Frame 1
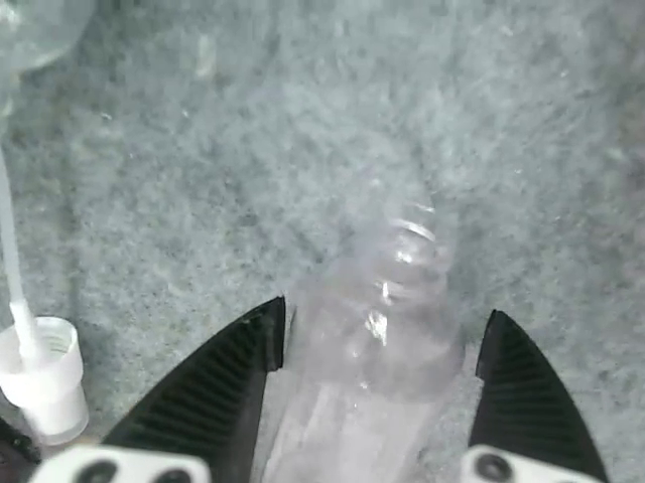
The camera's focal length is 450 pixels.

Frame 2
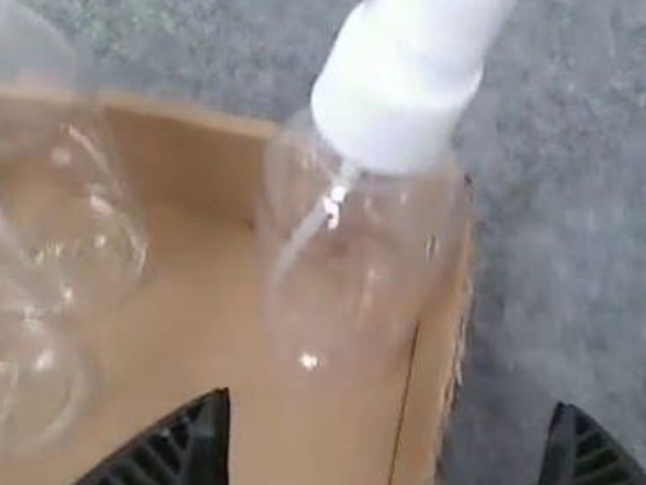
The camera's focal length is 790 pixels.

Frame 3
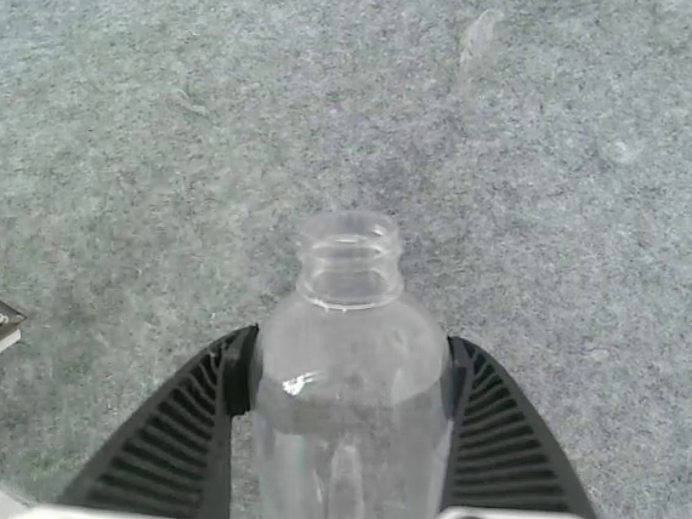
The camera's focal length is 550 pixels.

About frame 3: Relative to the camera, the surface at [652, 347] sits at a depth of 0.259 meters.
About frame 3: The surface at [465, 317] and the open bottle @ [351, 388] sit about 0.158 meters from each other.
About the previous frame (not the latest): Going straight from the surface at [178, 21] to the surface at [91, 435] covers 0.151 meters.
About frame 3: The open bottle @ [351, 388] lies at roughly 0.118 meters from the camera.
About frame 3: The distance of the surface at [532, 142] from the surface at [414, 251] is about 0.094 meters.
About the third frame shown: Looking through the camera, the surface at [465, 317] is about 0.265 meters away.
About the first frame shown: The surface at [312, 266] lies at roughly 0.133 meters from the camera.
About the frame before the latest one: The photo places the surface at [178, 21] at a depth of 0.287 meters.
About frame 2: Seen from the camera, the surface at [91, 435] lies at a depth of 0.216 meters.
